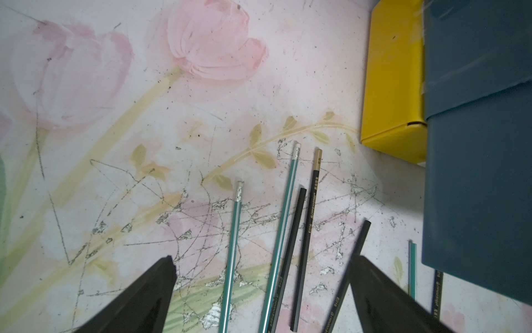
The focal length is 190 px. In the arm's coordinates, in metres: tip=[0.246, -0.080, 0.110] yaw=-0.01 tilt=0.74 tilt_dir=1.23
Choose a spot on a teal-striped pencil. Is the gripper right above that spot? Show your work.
Teal-striped pencil: pixel (284, 216)
Spot straight below the gripper: (235, 239)
Error right in the image ≈ 0.052 m
Error up in the image ≈ 0.020 m
Image right, in the arm's axes = (cos(yaw), sin(yaw)) = (cos(-0.01), sin(-0.01)) = (1.000, -0.010)
Image up, in the arm's axes = (-sin(yaw), cos(yaw)) = (0.010, 1.000)
Move = error right × image right + error up × image up = 0.052 × (1.000, -0.010) + 0.020 × (0.010, 1.000) = (0.052, 0.019) m
Goal = tip + move = (0.246, -0.080) + (0.052, 0.019) = (0.298, -0.061) m
Distance to move = √(0.052² + 0.019²) = 0.055 m
Lined up (within 0.02 m)? 0.055 ≥ 0.02, so no
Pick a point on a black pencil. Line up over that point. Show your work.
Black pencil: pixel (291, 244)
Spot straight below the gripper: (235, 239)
Error right in the image ≈ 0.059 m
Error up in the image ≈ -0.006 m
Image right, in the arm's axes = (cos(yaw), sin(yaw)) = (cos(-0.01), sin(-0.01)) = (1.000, -0.010)
Image up, in the arm's axes = (-sin(yaw), cos(yaw)) = (0.010, 1.000)
Move = error right × image right + error up × image up = 0.059 × (1.000, -0.010) + (-0.006) × (0.010, 1.000) = (0.059, -0.007) m
Goal = tip + move = (0.246, -0.080) + (0.059, -0.007) = (0.305, -0.087) m
Distance to move = √(0.059² + (-0.007)²) = 0.059 m
Lined up already (within 0.02 m)? 0.059 ≥ 0.02, so no
